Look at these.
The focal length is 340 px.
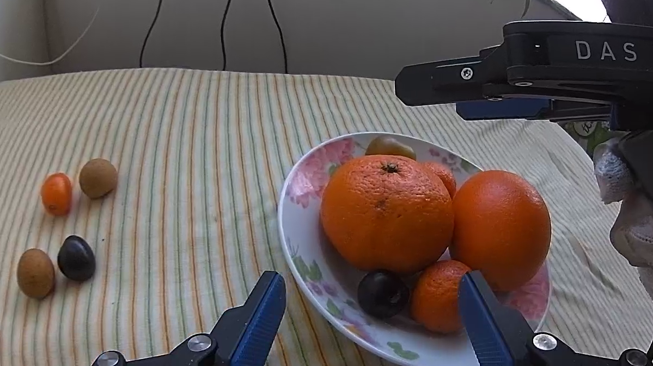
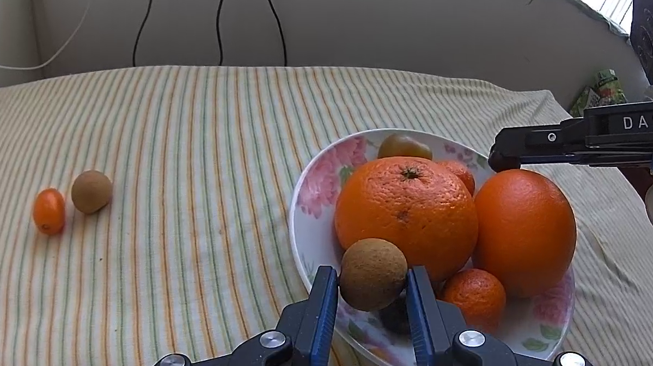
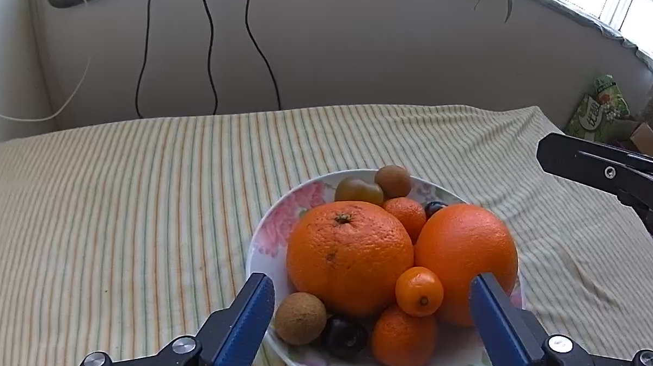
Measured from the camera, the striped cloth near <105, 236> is 7.6 in away.
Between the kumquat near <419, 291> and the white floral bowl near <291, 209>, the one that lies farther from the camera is the white floral bowl.
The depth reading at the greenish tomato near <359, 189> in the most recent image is 8.8 in.
